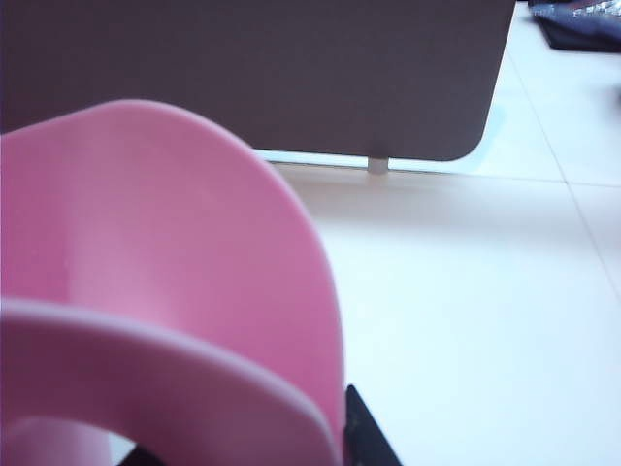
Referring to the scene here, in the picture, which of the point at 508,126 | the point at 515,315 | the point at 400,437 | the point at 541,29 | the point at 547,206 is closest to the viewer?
the point at 400,437

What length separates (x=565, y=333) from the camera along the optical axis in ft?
1.087

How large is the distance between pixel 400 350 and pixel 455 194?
209mm

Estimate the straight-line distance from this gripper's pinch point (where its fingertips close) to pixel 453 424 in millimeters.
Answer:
226

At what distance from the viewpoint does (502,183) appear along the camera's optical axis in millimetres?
479

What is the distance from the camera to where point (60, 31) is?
1.431 feet

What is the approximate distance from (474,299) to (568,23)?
70.7 centimetres

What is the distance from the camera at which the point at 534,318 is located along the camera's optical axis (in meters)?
0.342

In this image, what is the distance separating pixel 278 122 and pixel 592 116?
0.426 m

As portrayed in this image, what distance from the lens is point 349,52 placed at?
410 mm

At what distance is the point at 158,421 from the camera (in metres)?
0.076

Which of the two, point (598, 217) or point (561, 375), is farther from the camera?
point (598, 217)

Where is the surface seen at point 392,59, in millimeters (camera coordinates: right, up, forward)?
(71, 159, 409)

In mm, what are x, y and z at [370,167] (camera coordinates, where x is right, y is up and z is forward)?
(61, 73, 498)

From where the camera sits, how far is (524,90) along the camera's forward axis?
0.652 meters

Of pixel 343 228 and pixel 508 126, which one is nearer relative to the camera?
pixel 343 228

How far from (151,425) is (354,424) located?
37mm

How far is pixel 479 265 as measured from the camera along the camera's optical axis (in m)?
0.387

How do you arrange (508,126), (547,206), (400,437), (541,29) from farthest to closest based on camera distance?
(541,29)
(508,126)
(547,206)
(400,437)

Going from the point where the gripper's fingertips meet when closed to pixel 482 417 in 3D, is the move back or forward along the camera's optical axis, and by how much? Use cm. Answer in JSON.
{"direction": "forward", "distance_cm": 18.8}

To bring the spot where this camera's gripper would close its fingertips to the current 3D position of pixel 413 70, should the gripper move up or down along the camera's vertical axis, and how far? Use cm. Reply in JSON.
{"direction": "up", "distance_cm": 18.8}

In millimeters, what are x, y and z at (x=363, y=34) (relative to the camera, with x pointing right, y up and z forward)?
(42, 177, 398)

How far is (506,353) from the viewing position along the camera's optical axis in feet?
1.047

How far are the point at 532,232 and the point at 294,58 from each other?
0.279 metres

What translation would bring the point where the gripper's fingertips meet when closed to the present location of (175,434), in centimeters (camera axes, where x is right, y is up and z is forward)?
(-1.6, 0.1, -1.7)

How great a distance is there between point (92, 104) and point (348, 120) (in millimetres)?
283
